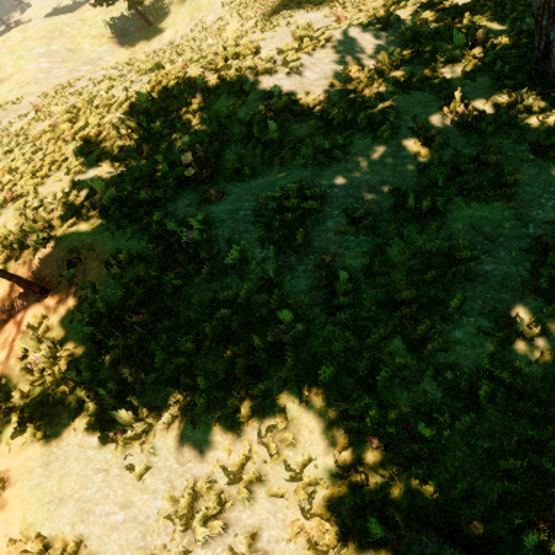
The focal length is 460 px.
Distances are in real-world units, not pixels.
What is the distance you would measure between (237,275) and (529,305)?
4.22 metres

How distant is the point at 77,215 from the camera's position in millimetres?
9591

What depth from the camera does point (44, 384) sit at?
766cm

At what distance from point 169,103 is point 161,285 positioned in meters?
5.43

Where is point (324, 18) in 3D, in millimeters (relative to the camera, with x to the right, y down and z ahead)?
(2405, -13065, 23301)

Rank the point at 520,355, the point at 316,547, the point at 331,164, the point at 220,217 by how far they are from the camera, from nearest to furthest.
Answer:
the point at 316,547, the point at 520,355, the point at 220,217, the point at 331,164

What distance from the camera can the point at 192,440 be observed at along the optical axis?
6.36 m

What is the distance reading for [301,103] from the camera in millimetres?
9961

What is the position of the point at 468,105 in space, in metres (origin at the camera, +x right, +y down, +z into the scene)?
(3.65, -3.29, 8.71)

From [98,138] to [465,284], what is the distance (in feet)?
29.8

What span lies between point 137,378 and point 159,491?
1679 millimetres

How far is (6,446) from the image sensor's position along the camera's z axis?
23.8 ft

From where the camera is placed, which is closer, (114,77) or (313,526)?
(313,526)

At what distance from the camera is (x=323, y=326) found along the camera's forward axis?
650cm

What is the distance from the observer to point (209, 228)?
25.0ft

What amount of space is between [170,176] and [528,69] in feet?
23.9

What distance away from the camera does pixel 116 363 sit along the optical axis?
7.31 meters

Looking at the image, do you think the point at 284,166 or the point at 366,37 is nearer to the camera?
the point at 284,166

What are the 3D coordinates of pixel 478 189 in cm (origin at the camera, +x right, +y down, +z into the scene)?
(319, -140, 723)

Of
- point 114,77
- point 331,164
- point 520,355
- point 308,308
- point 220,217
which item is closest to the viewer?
point 520,355

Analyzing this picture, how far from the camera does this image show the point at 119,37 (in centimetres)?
3941

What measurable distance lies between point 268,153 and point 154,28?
35800mm

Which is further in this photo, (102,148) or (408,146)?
(102,148)
